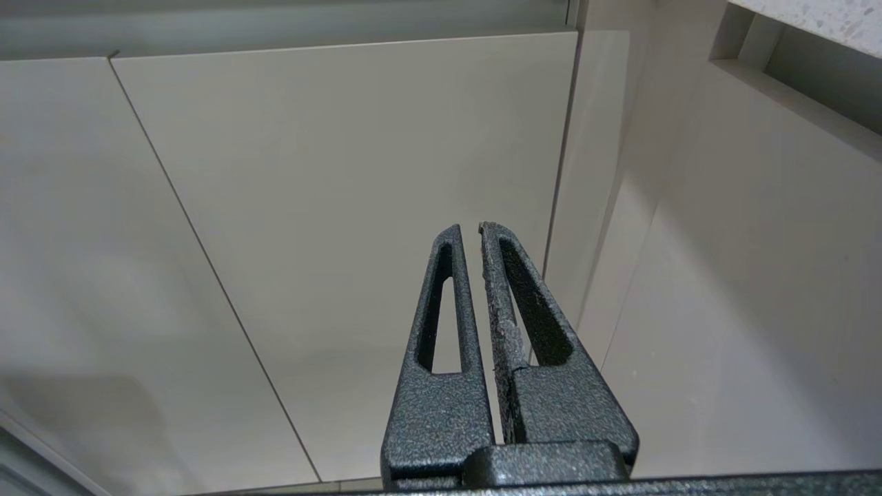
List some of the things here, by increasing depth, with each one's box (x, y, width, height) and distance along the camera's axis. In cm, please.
- white cabinet: [602, 61, 280, 416]; 24.9 cm
- white cabinet: [113, 31, 464, 448]; 37.1 cm
- white cabinet: [0, 58, 316, 437]; 48.7 cm

